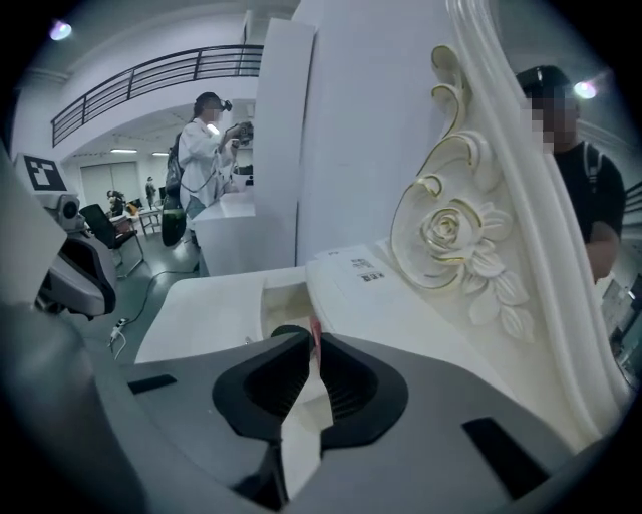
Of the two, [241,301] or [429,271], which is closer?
[429,271]

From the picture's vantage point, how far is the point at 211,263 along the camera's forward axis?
830 millimetres

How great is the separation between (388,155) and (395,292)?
22.4 cm

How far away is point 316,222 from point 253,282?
1.225 ft

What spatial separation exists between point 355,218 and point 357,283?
0.197 metres

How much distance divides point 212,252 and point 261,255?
0.303m

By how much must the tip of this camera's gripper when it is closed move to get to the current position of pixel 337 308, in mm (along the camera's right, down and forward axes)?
(27, 4, 57)

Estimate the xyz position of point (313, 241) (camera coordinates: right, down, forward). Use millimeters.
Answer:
(-29, -72, 661)

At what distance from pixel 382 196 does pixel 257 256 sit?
2.794ft

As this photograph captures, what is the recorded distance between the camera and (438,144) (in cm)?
12.2

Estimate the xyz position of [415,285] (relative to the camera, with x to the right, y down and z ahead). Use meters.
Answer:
(0.129, 0.038, 0.184)

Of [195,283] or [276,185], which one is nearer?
[195,283]

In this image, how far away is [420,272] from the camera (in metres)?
0.176

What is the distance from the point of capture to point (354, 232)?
0.351 m

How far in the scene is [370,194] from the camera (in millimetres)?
281

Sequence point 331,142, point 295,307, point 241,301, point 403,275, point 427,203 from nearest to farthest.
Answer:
1. point 427,203
2. point 403,275
3. point 295,307
4. point 241,301
5. point 331,142

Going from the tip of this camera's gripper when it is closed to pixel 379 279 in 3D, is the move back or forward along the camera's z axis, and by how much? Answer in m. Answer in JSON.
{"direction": "forward", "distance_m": 0.095}

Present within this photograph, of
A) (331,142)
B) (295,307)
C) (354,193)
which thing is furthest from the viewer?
(331,142)

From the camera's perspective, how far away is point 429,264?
161 millimetres

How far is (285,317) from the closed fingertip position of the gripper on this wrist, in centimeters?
13.9

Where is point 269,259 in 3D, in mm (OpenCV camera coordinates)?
(-331, 11, 963)

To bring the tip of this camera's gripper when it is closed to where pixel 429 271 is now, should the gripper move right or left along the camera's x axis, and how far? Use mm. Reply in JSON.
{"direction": "right", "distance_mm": 142}

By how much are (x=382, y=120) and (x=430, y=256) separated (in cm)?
25.4

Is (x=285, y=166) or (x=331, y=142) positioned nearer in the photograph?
(x=331, y=142)

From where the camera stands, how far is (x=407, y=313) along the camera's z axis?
0.516 feet

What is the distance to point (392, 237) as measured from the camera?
21.3 cm

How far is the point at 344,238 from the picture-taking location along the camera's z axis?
1.312 ft
